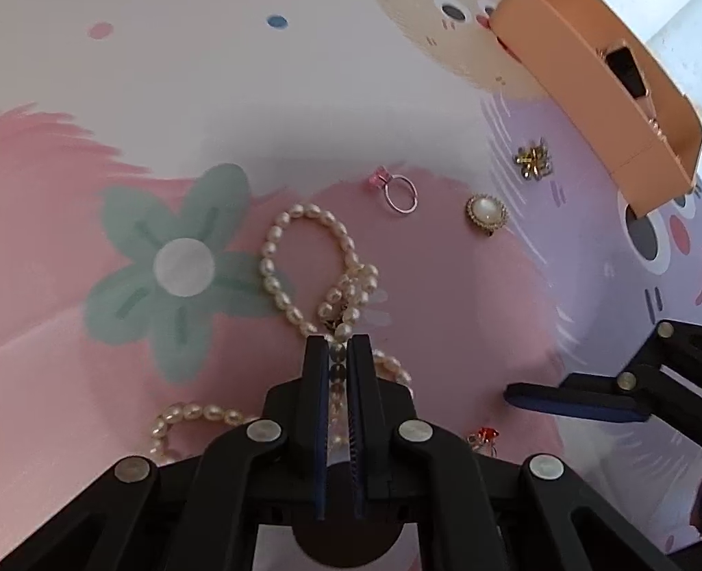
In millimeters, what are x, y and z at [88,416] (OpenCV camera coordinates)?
(-83, 44, 112)

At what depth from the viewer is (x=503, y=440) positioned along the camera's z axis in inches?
6.18

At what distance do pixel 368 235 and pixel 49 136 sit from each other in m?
0.136

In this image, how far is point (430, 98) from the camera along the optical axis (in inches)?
7.74

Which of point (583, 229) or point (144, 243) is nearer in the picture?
point (144, 243)

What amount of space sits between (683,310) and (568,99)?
0.168 m

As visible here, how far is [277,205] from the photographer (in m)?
0.154

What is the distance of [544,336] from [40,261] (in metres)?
0.207

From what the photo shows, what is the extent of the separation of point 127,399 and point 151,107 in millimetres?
113

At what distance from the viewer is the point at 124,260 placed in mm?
129

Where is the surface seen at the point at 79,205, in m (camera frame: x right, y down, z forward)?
(-0.098, -0.027, 0.127)

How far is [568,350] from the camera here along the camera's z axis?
0.593ft

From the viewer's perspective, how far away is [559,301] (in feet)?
0.613

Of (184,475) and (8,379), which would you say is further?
(8,379)

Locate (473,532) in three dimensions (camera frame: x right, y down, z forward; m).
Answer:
(0.020, 0.040, 0.057)

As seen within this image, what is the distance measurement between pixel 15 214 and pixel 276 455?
12.9 centimetres

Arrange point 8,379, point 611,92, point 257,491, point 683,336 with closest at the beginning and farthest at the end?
point 257,491 < point 8,379 < point 683,336 < point 611,92

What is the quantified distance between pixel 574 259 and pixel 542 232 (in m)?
0.026

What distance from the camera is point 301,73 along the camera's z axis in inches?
6.88

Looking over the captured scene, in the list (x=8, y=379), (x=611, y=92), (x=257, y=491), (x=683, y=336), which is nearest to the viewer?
(x=257, y=491)

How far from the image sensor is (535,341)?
0.575 feet

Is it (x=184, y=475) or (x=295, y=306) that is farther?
(x=295, y=306)

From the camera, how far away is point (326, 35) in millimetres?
188
